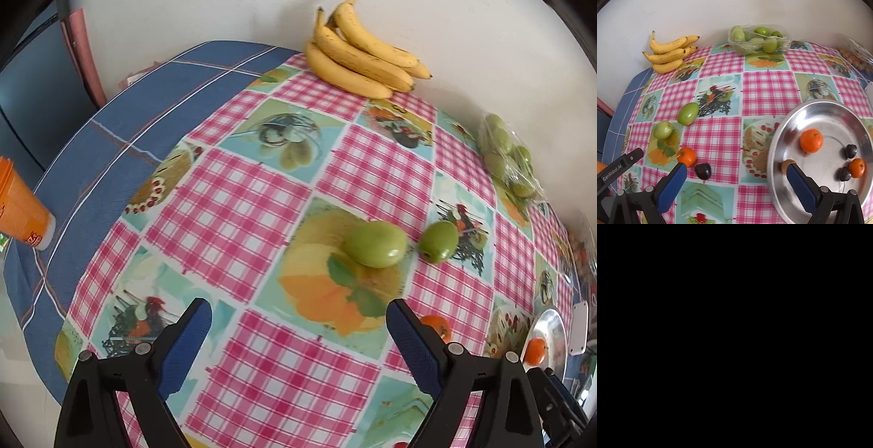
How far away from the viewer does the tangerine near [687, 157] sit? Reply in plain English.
The camera is separated from the tangerine near [687, 157] by 18.0 centimeters.
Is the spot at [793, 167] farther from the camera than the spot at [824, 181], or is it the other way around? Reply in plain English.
Out of the spot at [793, 167] and the spot at [824, 181], the one further from the camera is the spot at [824, 181].
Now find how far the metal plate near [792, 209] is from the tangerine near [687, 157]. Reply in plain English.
The segment joining the tangerine near [687, 157] and the metal plate near [792, 209] has a length of 19.2 centimeters.
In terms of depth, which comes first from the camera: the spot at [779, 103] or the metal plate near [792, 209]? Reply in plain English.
Checking the spot at [779, 103] against the metal plate near [792, 209], the one with less depth is the metal plate near [792, 209].
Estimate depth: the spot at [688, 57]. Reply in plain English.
In this image, the depth of the spot at [688, 57] is roughly 41.8 centimeters.
